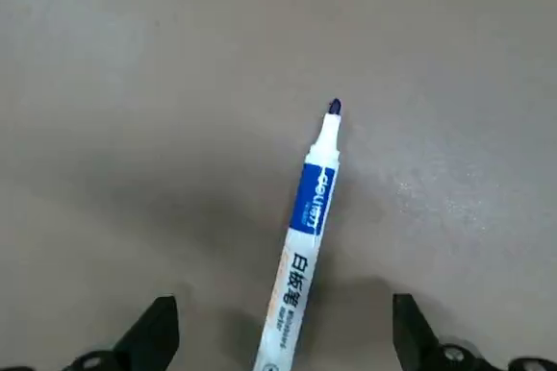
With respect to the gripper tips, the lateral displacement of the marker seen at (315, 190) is 1.1 centimetres to the right.
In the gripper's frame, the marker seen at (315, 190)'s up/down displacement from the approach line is 4.5 centimetres up.
